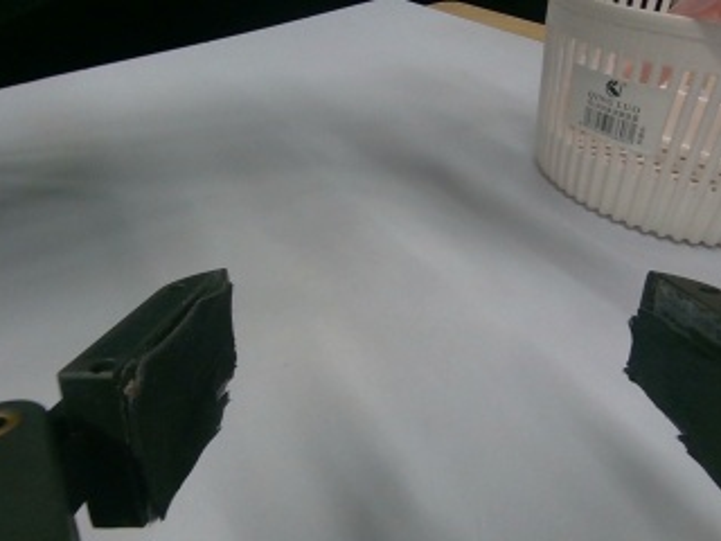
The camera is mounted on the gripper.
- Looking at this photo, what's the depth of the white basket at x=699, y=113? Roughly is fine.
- It's roughly 0.20 m from the lens.
